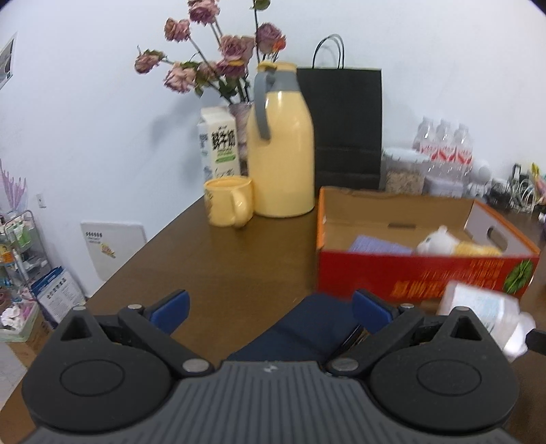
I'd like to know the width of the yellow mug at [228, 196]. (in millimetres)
The width across the yellow mug at [228, 196] works out to 93 mm.
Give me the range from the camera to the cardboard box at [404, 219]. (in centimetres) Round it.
Seen from the camera, the cardboard box at [404, 219] lies at a depth of 44 cm.
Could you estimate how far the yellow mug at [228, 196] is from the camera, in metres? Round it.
From where the picture was taken, the yellow mug at [228, 196] is about 0.46 m away.
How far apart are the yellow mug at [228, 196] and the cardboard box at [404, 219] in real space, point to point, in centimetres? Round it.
As the crow flies, the yellow mug at [228, 196] to the cardboard box at [404, 219] is 33 cm.
